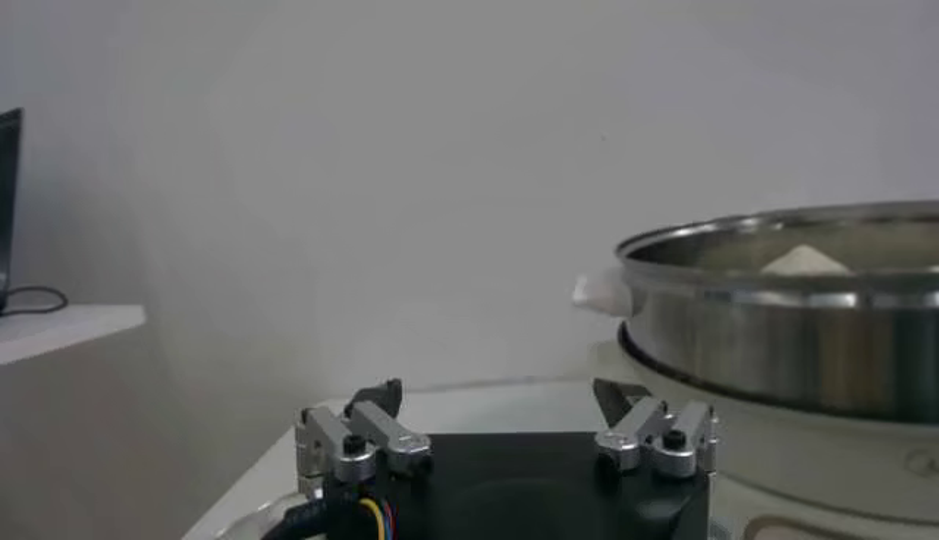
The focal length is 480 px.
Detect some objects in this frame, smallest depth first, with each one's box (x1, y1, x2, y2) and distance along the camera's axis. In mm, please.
1. metal steamer pot: [574, 201, 939, 524]; 235 mm
2. white electric cooker: [629, 360, 939, 540]; 263 mm
3. white shelf: [0, 305, 145, 365]; 428 mm

